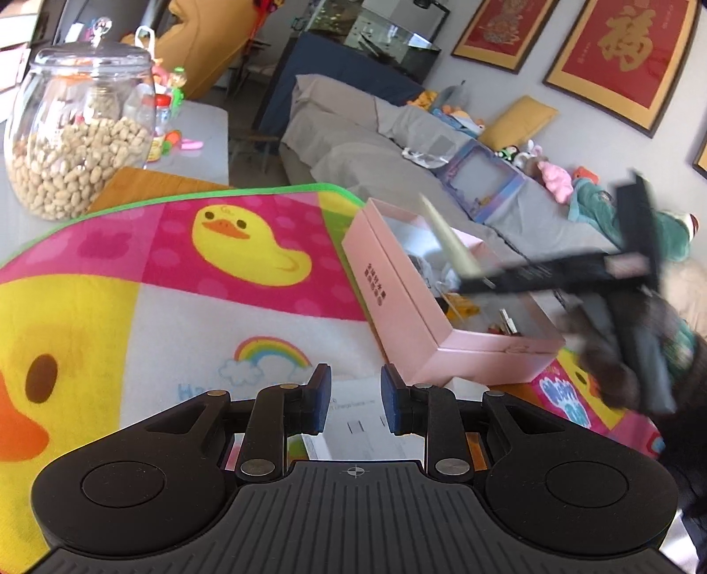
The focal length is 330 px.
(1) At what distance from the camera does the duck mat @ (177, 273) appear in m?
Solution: Approximately 0.228 m.
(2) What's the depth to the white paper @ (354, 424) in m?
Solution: About 0.192 m from the camera.
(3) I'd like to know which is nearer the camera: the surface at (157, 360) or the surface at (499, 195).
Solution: The closer one is the surface at (157, 360).
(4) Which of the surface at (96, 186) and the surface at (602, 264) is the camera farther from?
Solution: I think the surface at (96, 186).
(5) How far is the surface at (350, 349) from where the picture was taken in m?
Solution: The surface at (350, 349) sits about 0.263 m away.
